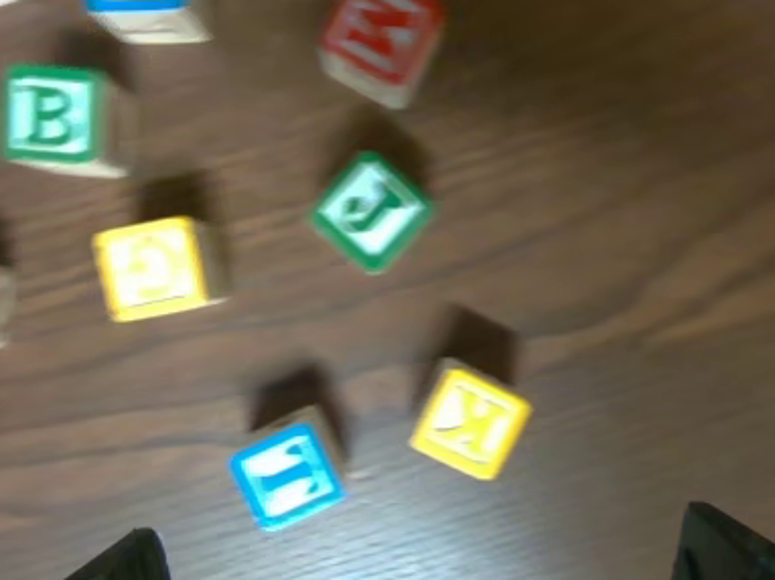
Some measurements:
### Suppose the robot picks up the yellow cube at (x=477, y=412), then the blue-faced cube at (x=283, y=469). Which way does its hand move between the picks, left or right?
Left

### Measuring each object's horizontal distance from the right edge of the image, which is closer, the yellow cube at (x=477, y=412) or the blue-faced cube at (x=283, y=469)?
The yellow cube

